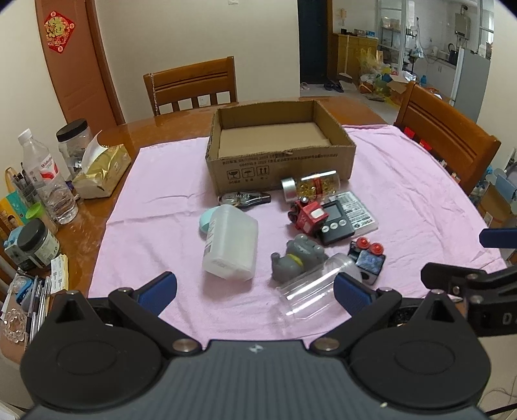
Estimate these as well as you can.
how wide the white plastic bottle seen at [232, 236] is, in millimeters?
64 millimeters.
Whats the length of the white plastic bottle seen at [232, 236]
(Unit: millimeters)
91 millimeters.
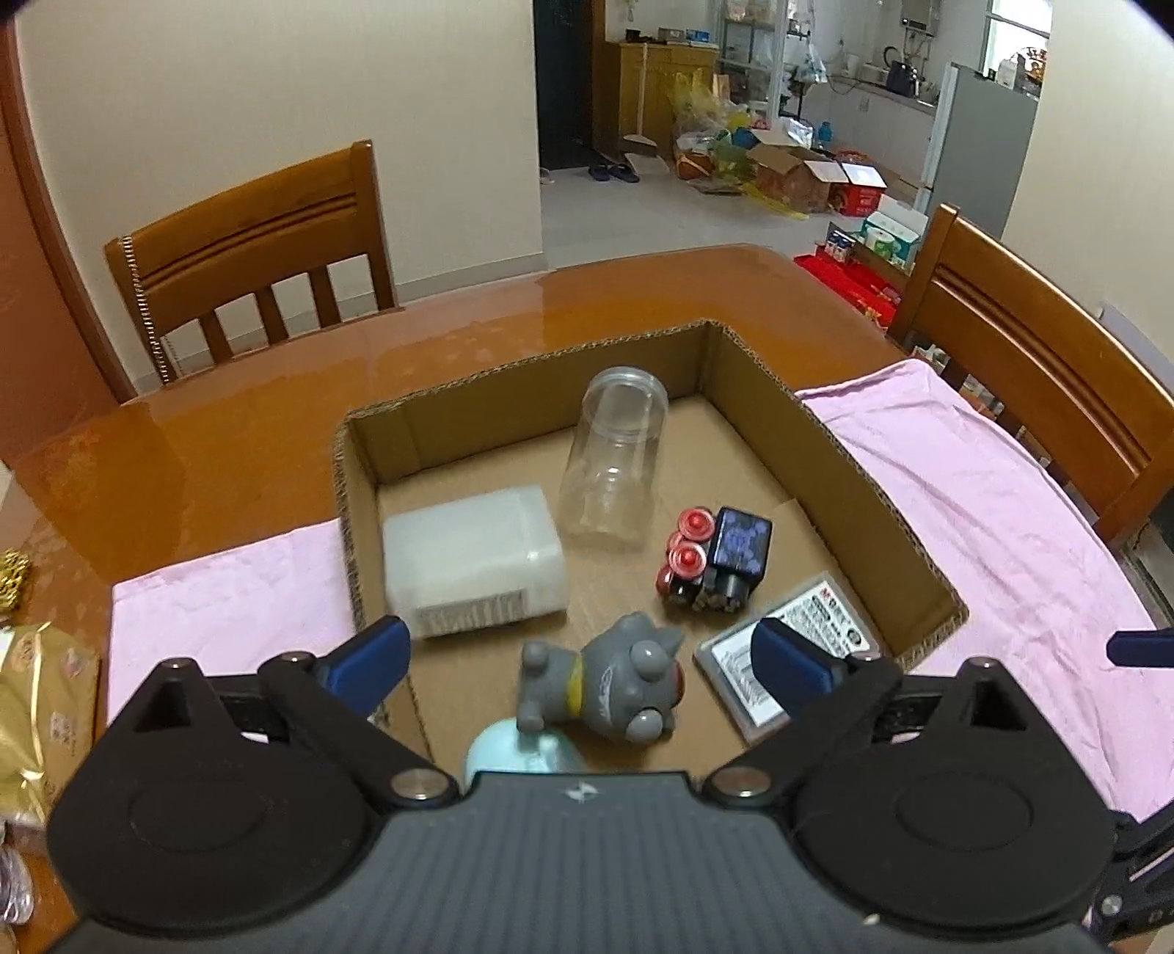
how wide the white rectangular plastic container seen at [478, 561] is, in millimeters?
81 millimeters.
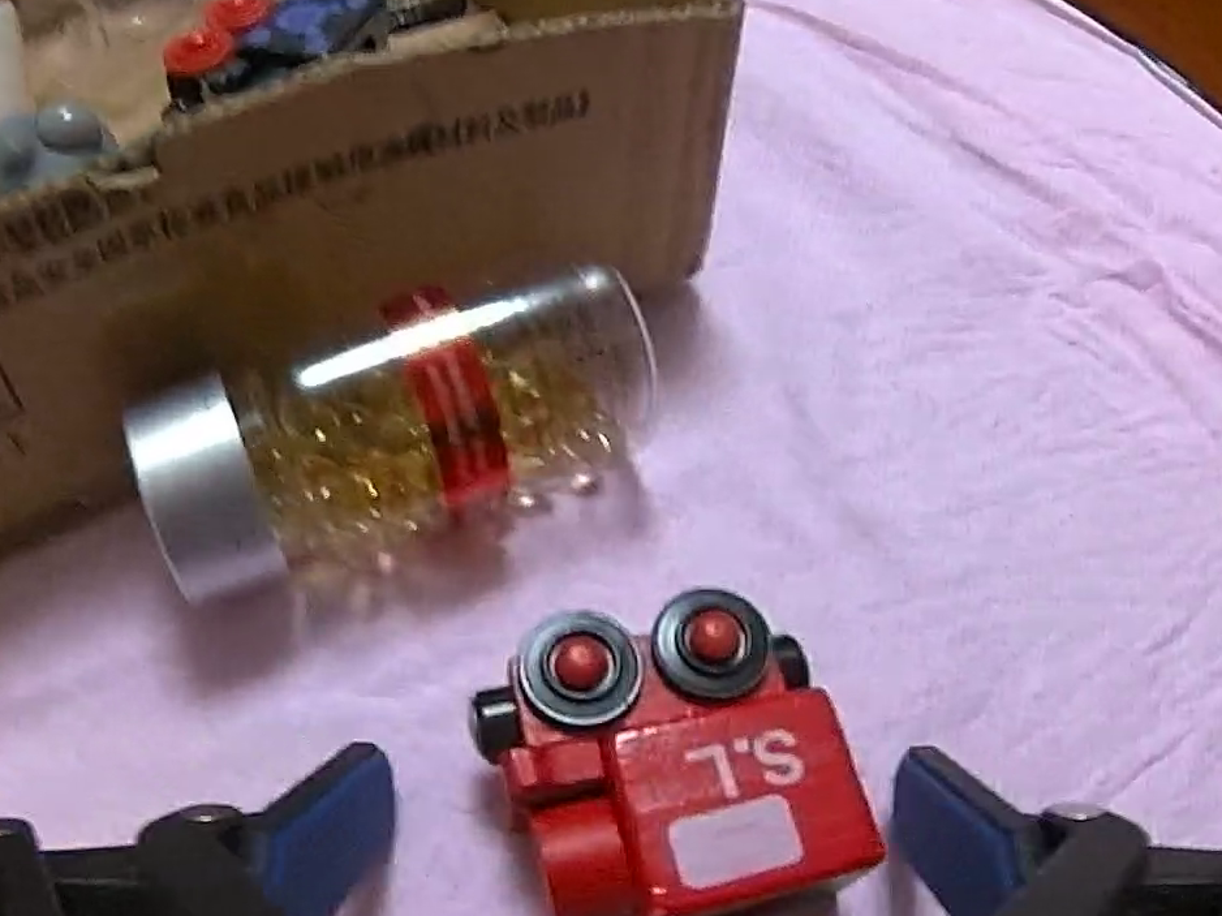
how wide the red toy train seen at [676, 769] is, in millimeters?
48 millimeters.
